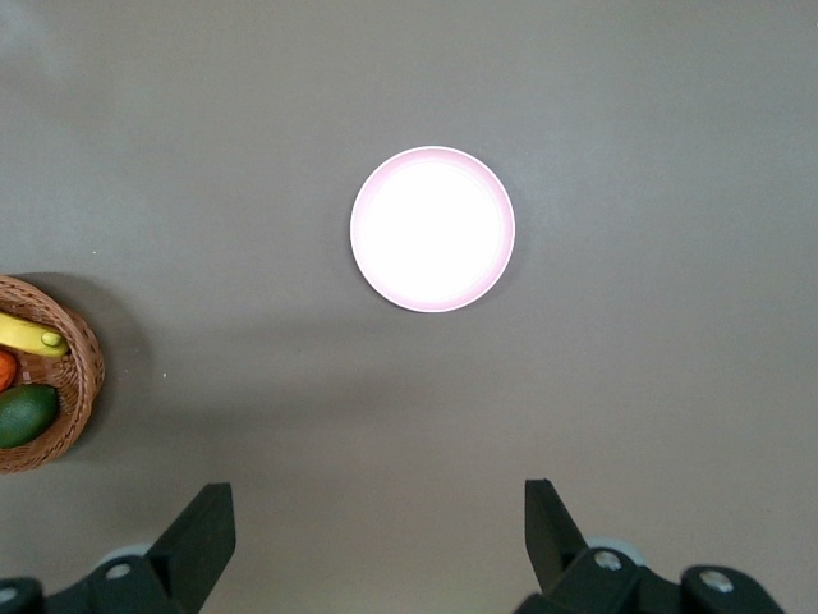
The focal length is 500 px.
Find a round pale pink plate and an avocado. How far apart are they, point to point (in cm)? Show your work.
Round pale pink plate: at (432, 214), depth ≈ 59.6 cm
Avocado: at (30, 406), depth ≈ 59.4 cm
Difference across the image ≈ 54.0 cm
Depth difference = 59.6 - 59.4 = 0.2 cm
Distance = sqrt(difference across the image^2 + depth difference^2) = sqrt(54.0^2 + 0.2^2) = 54.0 cm
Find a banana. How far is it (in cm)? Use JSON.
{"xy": [23, 335], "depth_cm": 57.7}
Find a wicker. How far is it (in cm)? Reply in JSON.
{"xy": [74, 374], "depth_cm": 61.8}
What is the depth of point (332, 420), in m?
0.64
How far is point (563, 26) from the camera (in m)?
0.57
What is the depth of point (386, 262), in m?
0.60
